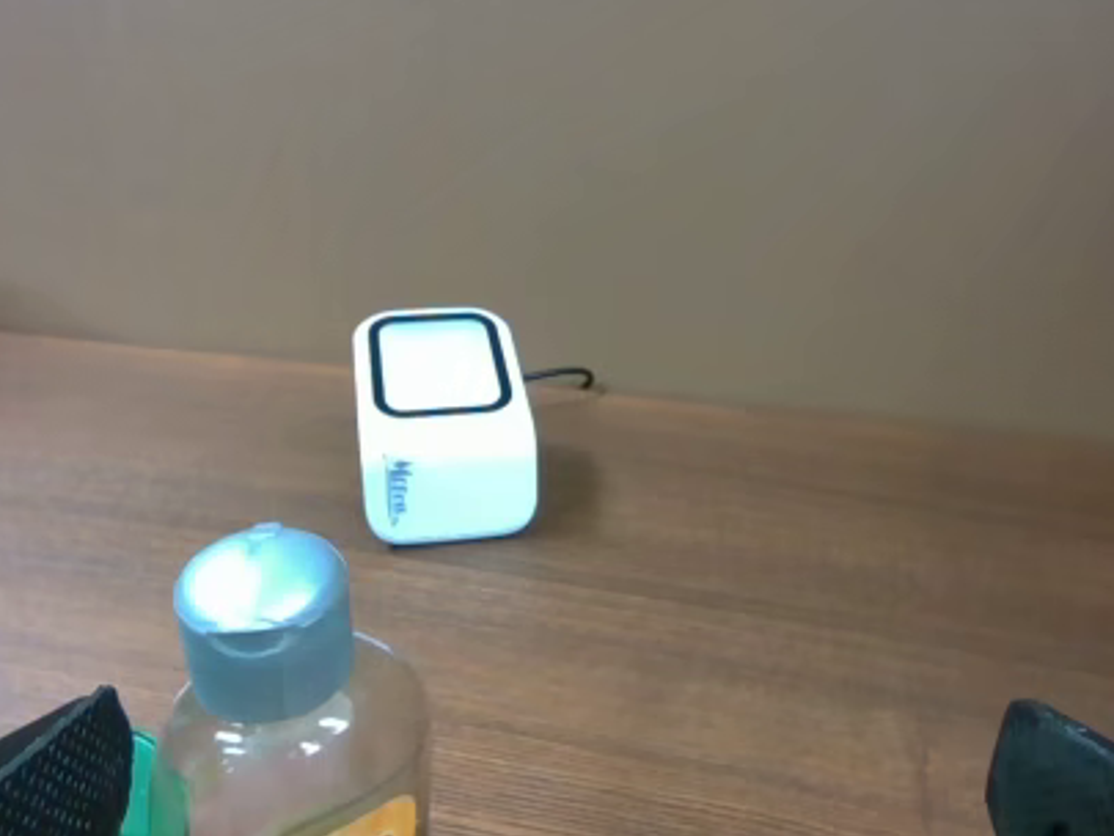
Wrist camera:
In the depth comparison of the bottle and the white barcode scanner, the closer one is the bottle.
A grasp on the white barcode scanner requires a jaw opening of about 3.5in.
